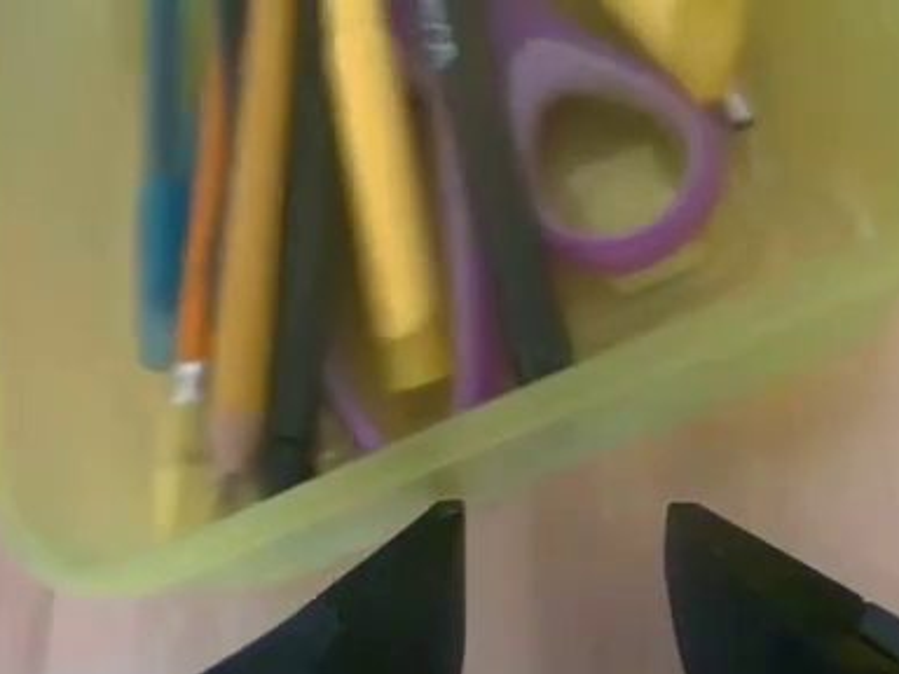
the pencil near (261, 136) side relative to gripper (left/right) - left
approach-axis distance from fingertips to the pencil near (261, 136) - 3.9 cm
